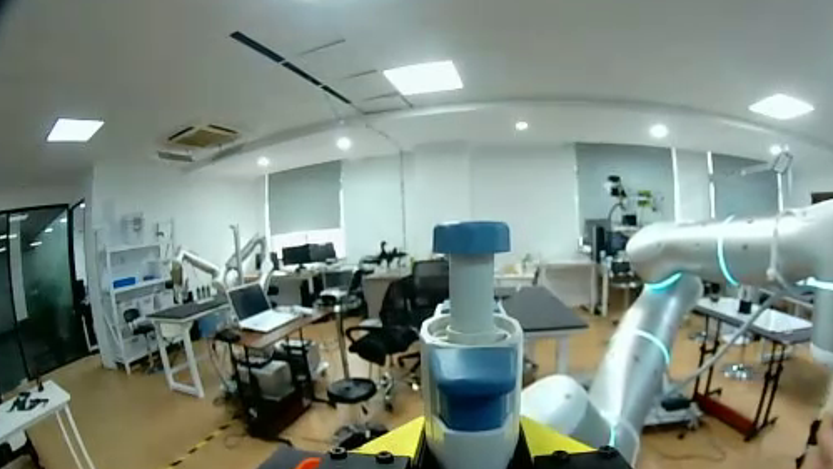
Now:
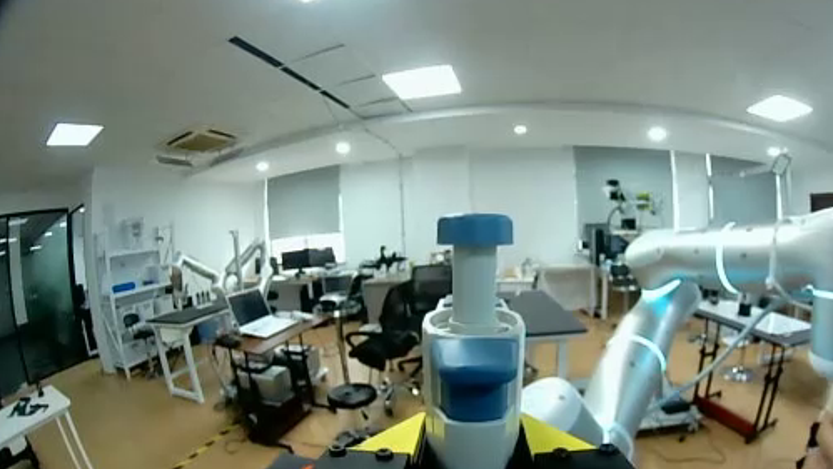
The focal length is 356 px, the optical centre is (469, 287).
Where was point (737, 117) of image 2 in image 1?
[738, 115]
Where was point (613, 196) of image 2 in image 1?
[614, 192]
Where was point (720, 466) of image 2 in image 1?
[719, 463]
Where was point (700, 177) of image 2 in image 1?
[701, 175]
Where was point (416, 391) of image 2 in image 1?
[416, 386]
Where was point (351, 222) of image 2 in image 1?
[352, 218]
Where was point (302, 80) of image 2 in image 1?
[304, 76]
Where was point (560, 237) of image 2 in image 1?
[560, 233]
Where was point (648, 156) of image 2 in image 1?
[649, 153]
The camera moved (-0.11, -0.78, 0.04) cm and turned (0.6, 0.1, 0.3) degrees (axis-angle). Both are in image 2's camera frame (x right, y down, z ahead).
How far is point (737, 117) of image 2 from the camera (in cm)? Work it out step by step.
Same point in image 1: (738, 115)
Lens distortion: too large to triangulate
Depth: about 289.4 cm
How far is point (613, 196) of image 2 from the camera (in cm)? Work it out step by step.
Same point in image 1: (614, 192)
Lens distortion: too large to triangulate
Depth: about 204.2 cm
